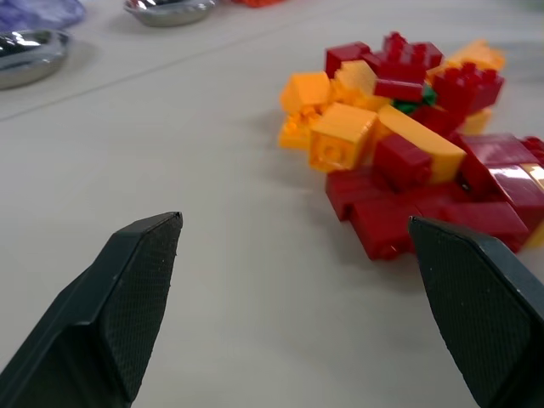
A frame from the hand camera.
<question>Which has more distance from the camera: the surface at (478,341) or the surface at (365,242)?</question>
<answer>the surface at (365,242)</answer>
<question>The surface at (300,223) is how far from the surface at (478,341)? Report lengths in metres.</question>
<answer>0.115 metres</answer>
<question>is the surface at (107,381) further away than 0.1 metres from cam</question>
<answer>no</answer>
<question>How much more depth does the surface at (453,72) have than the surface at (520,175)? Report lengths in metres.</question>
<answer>0.058 metres</answer>
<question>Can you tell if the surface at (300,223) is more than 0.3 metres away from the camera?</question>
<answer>no</answer>
